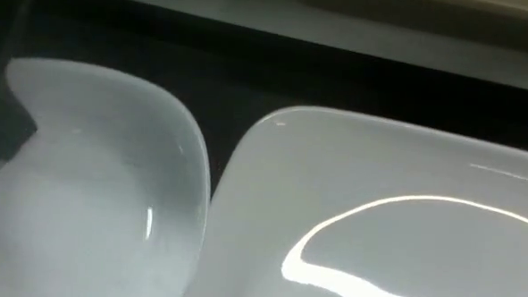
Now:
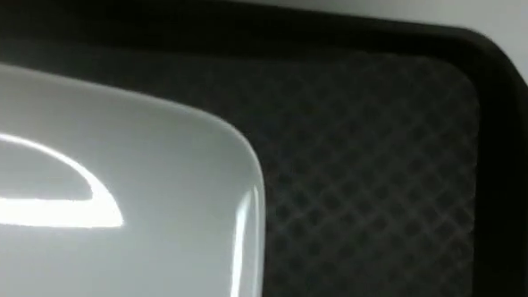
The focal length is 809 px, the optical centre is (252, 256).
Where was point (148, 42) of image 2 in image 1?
[410, 113]
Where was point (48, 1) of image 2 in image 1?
[324, 65]
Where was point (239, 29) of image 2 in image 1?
[500, 111]
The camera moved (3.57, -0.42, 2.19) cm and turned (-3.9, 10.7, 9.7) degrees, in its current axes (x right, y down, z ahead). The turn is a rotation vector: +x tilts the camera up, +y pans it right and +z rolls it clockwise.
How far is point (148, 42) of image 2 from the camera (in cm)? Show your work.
Same point in image 1: (410, 113)
Lens distortion: small
Without the rotation = (410, 113) rotated by (3.9, -10.7, -9.7) degrees = (228, 46)
Shift in x = 228 − 148 = 80 px
Pixels from centre = 228 − 252 = -24 px
Depth = (focal length × move right − pixels from centre × move ahead) / shift = (809 × 3.57 − (-24) × 2.19) / 80 = (2888.13 − (-52.56)) / 80 = 2940.69 / 80 = 36.8 cm
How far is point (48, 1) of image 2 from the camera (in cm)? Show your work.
Same point in image 1: (324, 65)
Lens distortion: small
Without the rotation = (324, 65) rotated by (3.9, -10.7, -9.7) degrees = (134, 8)
Shift in x = 134 − 48 = 86 px
Pixels from centre = 134 − 252 = -118 px
Depth = (focal length × move right − pixels from centre × move ahead) / shift = (809 × 3.57 − (-118) × 2.19) / 86 = (2888.13 − (-258.42)) / 86 = 3146.55 / 86 = 36.6 cm
